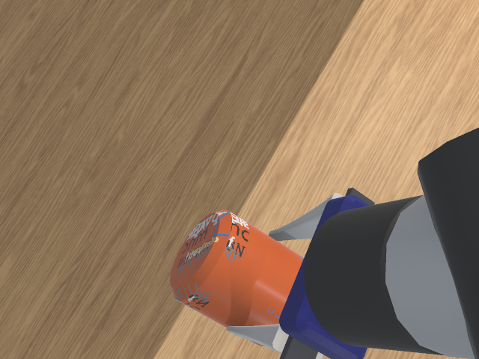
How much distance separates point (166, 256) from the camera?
66.79 inches

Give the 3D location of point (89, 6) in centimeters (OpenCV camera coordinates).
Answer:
(-42.8, -49.4, 187.5)

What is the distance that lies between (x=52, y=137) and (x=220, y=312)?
1.441m

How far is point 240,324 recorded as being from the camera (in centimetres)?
45.0

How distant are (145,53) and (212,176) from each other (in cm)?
40.2

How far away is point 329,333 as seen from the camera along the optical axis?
0.345 meters

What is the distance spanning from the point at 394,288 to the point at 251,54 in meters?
1.595

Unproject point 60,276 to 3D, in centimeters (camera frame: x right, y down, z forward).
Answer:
(-45.9, 24.9, 169.0)

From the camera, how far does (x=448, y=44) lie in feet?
2.884

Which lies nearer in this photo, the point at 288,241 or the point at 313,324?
the point at 313,324

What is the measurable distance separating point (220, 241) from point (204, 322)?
0.388 meters

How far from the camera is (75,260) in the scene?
169.9 cm

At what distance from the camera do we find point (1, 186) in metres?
1.751

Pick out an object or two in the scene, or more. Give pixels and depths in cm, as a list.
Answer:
- jar (233, 272): 43.2 cm

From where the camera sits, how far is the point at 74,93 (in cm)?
181.1

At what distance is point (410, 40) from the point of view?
2.894 ft

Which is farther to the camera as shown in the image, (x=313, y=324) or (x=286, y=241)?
(x=286, y=241)
